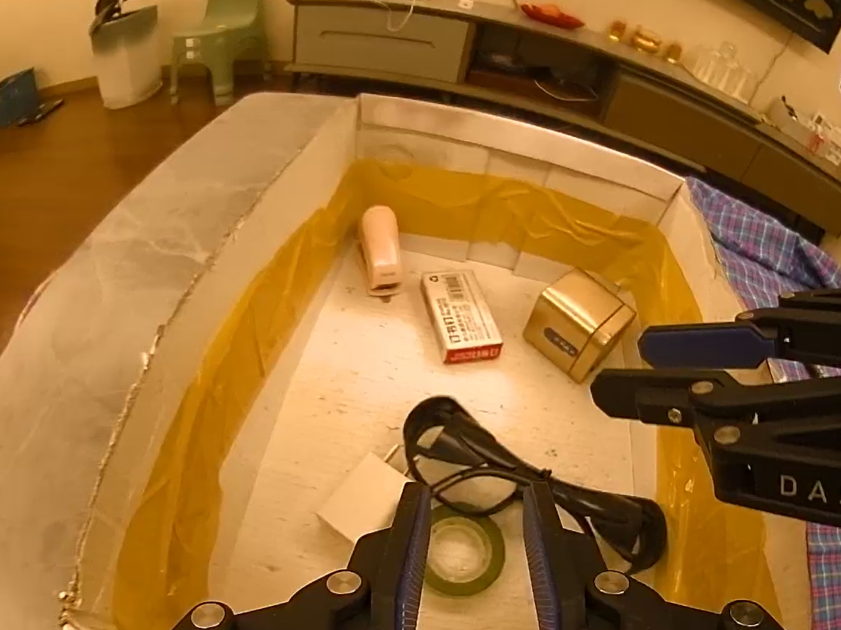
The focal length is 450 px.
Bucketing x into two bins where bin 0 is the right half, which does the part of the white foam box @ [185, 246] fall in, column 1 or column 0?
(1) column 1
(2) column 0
(1)
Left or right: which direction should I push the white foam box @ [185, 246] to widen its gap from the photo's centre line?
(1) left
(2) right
(1)
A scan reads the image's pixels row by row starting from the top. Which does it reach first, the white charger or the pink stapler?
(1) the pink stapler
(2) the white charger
(1)
